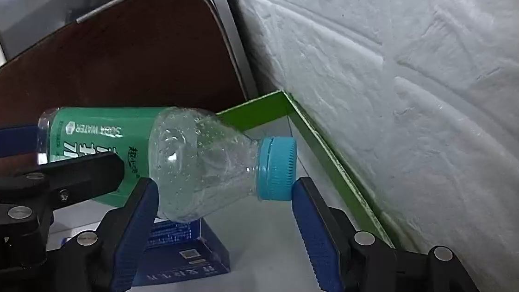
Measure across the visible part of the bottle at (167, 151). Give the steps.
True size ≈ 5.0 cm
Endpoints: (167, 108), (167, 218)
Size in the image = 218 − 108 = 110 px
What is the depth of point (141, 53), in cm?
18.0
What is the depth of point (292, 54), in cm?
15.4
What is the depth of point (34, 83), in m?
0.171
